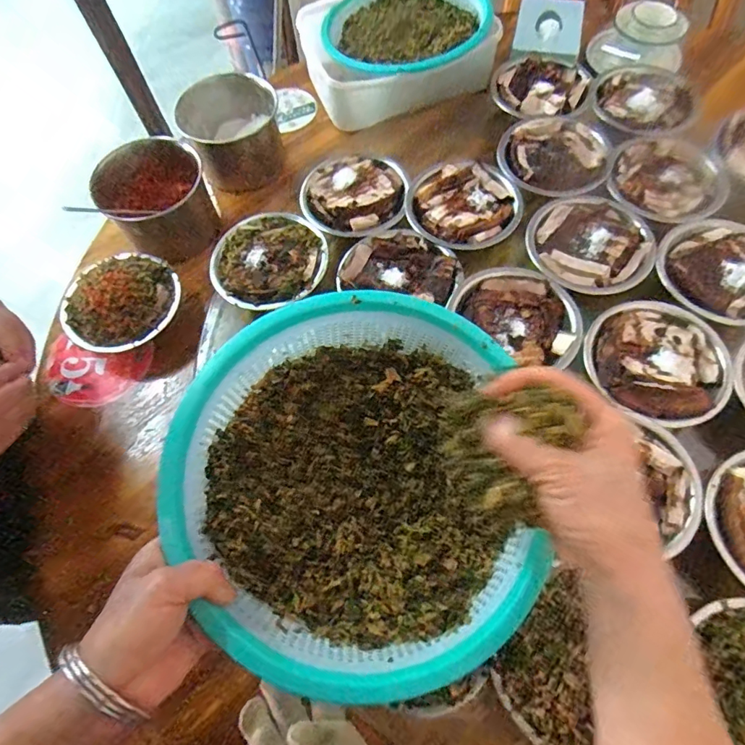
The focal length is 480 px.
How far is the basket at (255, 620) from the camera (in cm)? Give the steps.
Edge pixels: (354, 291), (354, 706)
Actual size ≈ 31.3 cm
Size in the image = 706 − 291 = 415 px
Depth = focal length × actual size / size in the image = 480 × 31.3 / 415 = 36.2 cm
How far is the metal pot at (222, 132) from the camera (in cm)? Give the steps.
Edge pixels: (231, 71), (231, 193)
Actual size ≈ 19.7 cm
Size in the image = 193 − 71 = 122 px
Depth = focal length × actual size / size in the image = 480 × 19.7 / 122 = 77.5 cm
